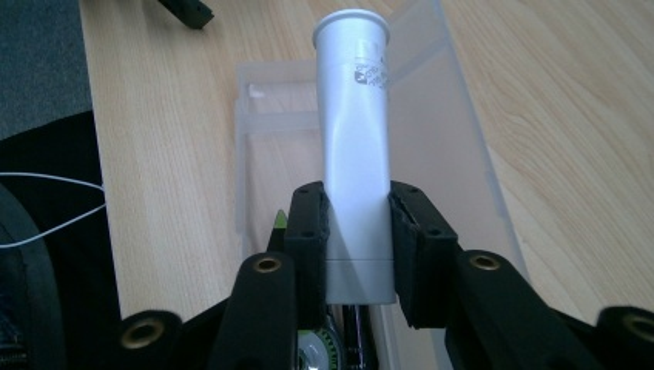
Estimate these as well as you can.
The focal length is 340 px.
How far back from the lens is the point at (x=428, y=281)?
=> 0.072 m
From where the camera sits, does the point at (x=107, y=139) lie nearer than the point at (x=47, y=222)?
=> Yes
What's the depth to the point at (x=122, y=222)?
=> 0.197 m
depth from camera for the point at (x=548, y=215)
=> 0.213 m
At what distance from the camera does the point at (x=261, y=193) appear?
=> 0.209 m
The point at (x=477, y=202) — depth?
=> 0.214 m
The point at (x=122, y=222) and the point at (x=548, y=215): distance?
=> 0.263 m
